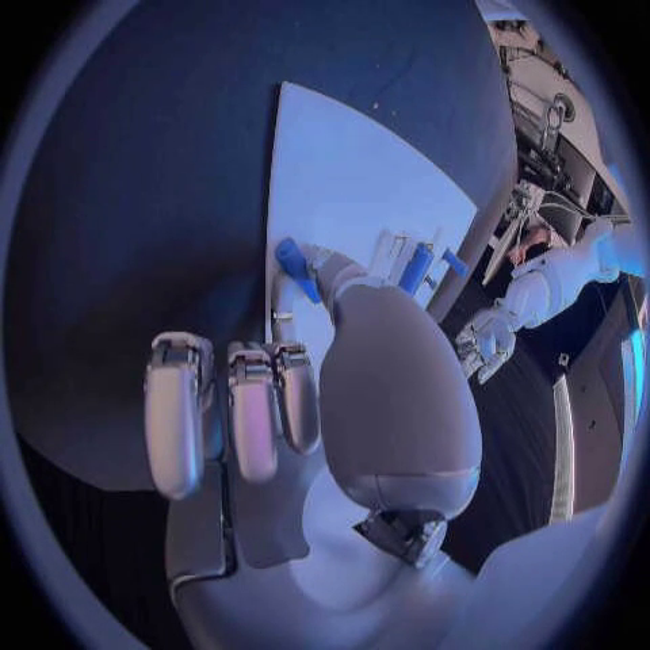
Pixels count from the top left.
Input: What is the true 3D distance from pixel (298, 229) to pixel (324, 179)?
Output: 3.2 centimetres.
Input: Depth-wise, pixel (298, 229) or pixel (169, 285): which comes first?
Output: Pixel (169, 285).
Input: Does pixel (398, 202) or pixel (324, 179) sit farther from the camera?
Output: Pixel (398, 202).
